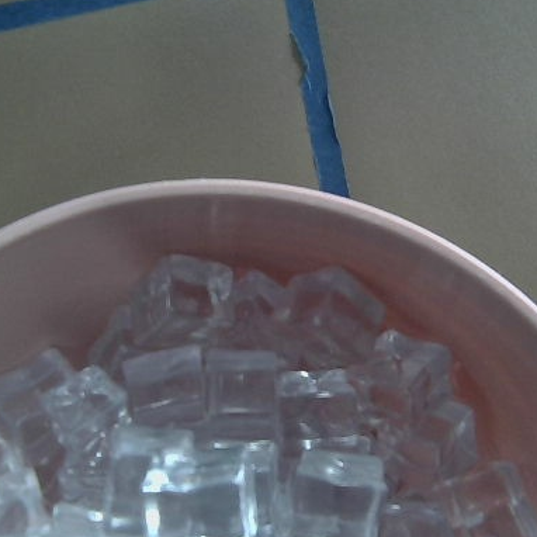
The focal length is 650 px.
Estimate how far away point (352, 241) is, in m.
0.156
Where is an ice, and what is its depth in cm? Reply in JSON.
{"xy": [163, 378], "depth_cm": 18.7}
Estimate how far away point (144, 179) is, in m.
0.242
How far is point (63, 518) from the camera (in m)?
0.171
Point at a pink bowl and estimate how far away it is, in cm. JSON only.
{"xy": [41, 283], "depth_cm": 16.7}
